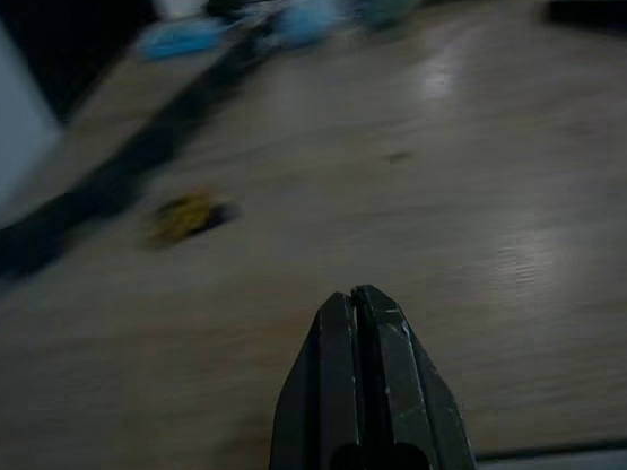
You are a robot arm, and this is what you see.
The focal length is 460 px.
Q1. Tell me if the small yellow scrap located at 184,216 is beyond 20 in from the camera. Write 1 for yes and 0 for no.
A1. 0

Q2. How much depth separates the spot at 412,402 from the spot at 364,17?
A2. The depth of the spot at 364,17 minus the depth of the spot at 412,402 comes out to 16.5 in.

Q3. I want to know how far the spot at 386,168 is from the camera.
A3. Along the camera's viewing axis, the spot at 386,168 is 10.8 in out.

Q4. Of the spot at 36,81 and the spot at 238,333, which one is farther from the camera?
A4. From the camera's viewpoint, the farther of the spot at 238,333 and the spot at 36,81 is the spot at 36,81.

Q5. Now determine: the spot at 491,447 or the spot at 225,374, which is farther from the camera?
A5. Between the spot at 491,447 and the spot at 225,374, the one lying at greater depth is the spot at 225,374.

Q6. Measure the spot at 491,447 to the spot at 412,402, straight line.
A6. Measured in 3D, the distance from the spot at 491,447 to the spot at 412,402 is 3.4 in.

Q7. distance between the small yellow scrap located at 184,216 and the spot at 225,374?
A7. The segment joining the small yellow scrap located at 184,216 and the spot at 225,374 has a length of 4.4 in.

